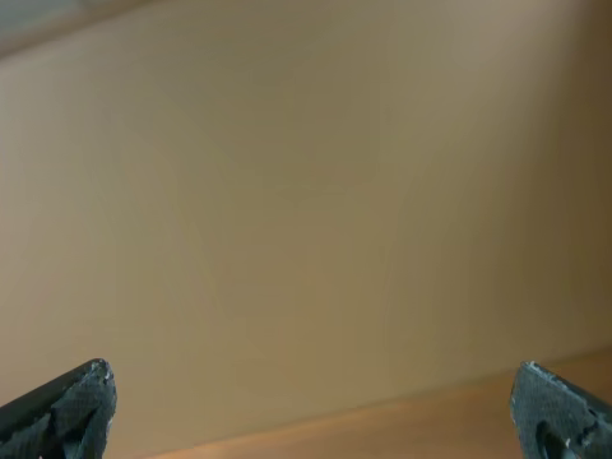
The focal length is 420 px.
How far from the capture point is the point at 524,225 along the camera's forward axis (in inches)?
24.83

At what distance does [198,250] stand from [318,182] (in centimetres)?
22.9

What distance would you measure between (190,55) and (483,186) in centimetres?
48.3

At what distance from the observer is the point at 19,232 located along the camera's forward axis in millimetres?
711

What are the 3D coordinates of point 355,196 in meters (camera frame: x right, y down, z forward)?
(0.077, -0.051, 0.645)

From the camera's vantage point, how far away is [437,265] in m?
0.660

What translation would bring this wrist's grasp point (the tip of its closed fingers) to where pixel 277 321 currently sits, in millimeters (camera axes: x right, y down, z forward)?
(-50, 124, 615)

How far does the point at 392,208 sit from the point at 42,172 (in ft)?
1.873

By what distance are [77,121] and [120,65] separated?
0.116m

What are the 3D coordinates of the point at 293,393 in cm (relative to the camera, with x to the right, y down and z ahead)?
(-2.1, 29.5, 74.4)

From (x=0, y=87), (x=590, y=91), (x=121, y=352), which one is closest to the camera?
(x=590, y=91)

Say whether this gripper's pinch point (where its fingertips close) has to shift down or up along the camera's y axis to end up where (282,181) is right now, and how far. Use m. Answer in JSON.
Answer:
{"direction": "up", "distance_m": 0.109}

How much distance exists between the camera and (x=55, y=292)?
0.734 metres

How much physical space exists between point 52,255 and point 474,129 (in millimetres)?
721

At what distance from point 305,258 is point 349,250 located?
7.4cm

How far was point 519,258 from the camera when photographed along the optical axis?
64.5 centimetres

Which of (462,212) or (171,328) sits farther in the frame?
(171,328)

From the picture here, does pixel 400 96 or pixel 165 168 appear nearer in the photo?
pixel 400 96

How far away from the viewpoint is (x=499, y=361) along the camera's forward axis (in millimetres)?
694

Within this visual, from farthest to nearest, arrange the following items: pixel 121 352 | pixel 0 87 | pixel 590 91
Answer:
pixel 121 352
pixel 0 87
pixel 590 91

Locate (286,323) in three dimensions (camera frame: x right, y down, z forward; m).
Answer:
(-0.033, 0.160, 0.709)

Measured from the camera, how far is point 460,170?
620 mm

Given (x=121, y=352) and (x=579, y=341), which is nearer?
(x=579, y=341)

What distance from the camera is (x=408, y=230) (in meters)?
0.650

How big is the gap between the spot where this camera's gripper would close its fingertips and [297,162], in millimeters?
562

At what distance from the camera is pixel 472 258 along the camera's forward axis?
652mm

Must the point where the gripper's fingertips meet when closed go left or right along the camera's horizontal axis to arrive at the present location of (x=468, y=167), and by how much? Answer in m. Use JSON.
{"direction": "right", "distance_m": 0.244}
